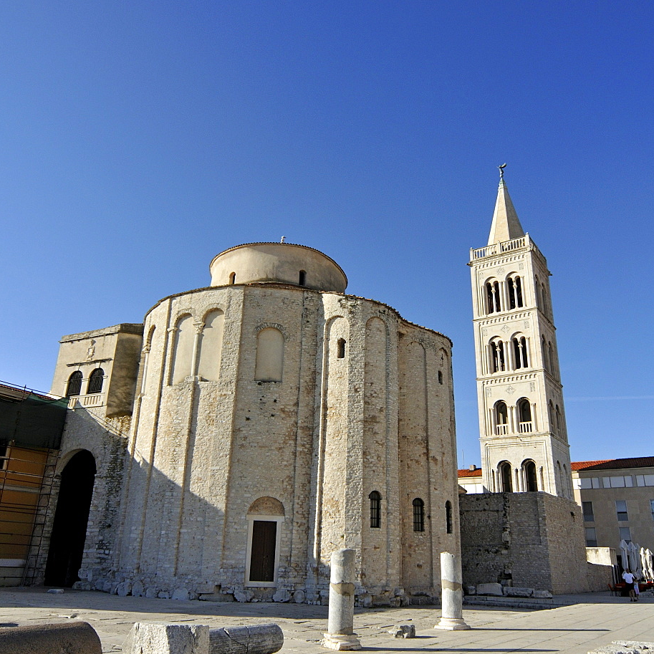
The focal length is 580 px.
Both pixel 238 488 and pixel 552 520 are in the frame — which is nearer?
pixel 238 488

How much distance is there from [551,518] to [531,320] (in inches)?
715

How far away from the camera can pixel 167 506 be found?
18.7m

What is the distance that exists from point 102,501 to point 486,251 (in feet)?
112

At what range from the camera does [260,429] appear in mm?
19079

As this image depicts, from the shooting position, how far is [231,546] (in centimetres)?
1772

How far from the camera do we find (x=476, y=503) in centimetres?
2616

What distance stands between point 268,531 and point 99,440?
331 inches

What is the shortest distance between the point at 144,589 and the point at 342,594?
10847 mm

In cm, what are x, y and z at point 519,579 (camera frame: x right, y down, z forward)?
(810, 1063, 2422)

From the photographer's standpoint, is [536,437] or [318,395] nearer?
[318,395]

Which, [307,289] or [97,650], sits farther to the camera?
[307,289]

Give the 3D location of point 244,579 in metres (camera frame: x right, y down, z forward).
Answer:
(-2.49, 7.66, 17.53)

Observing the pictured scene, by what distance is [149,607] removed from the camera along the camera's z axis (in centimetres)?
1487

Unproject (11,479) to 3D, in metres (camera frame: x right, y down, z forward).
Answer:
(-11.87, 5.74, 21.84)

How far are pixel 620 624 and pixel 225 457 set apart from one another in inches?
459

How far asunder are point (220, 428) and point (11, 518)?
936 cm

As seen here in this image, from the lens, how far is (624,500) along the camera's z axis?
44.0 metres

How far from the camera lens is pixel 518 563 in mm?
24467

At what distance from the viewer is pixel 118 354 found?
24401 mm

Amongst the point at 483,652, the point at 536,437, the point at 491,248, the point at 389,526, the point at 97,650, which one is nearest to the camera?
the point at 97,650

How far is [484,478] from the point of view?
128 feet

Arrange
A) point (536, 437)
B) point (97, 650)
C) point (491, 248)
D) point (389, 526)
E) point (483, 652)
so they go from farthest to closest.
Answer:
1. point (491, 248)
2. point (536, 437)
3. point (389, 526)
4. point (483, 652)
5. point (97, 650)
